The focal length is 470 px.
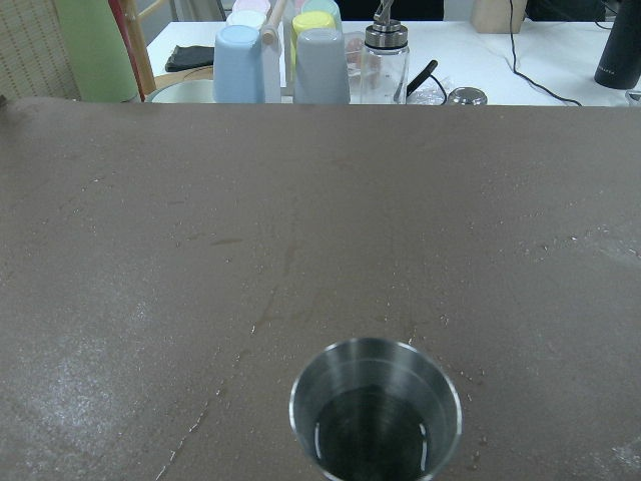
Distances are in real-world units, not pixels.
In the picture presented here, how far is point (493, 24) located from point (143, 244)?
98.1 cm

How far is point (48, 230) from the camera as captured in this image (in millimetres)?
372

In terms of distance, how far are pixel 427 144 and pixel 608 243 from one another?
189mm

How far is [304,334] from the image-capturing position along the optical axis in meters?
0.29

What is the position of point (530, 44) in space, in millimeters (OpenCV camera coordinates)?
(448, -425, 994)

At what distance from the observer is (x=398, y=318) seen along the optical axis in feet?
0.99

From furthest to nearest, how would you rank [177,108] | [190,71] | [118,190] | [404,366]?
1. [190,71]
2. [177,108]
3. [118,190]
4. [404,366]

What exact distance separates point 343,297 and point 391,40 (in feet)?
1.21

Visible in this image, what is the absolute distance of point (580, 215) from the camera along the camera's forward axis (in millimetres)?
379

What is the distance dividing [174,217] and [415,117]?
0.28 m

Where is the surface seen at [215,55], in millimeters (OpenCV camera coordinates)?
(-128, -228, 567)

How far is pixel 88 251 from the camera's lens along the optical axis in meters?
0.35

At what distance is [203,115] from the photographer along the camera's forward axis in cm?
52.3

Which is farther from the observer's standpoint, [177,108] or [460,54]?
[460,54]

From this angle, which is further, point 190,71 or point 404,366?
point 190,71

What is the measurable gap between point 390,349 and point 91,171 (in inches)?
15.35

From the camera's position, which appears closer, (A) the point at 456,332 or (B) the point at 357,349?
(B) the point at 357,349

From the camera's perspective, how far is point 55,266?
0.34m

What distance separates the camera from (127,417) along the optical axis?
0.25 meters

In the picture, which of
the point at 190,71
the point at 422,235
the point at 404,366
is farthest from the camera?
the point at 190,71

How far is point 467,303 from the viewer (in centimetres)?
30.9

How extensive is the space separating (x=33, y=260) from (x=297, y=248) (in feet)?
0.65

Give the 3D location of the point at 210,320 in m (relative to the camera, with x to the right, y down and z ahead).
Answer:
(-0.071, 0.050, 0.302)
